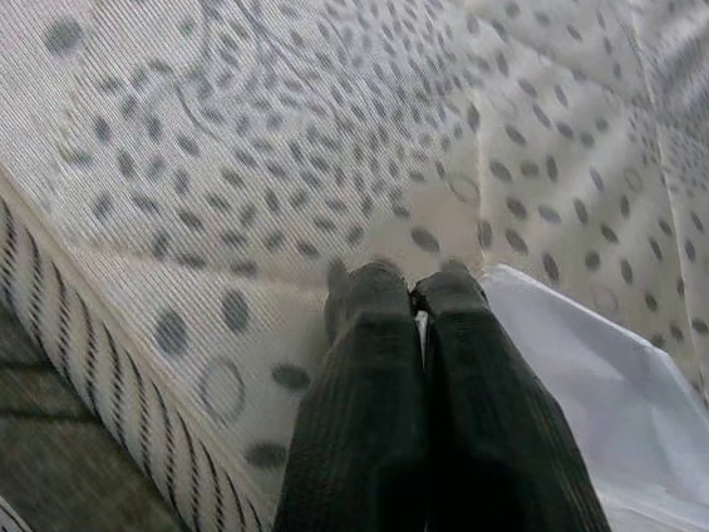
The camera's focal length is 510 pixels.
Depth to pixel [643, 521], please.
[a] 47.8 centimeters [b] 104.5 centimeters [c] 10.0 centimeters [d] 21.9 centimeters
[c]
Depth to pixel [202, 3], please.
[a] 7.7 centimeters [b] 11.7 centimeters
[b]
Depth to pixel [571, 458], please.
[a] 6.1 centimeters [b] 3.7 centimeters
[a]
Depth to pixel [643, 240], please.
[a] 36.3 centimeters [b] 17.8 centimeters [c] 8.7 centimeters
[b]
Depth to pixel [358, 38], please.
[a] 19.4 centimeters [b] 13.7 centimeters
[b]
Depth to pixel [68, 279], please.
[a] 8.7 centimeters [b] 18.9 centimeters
[a]
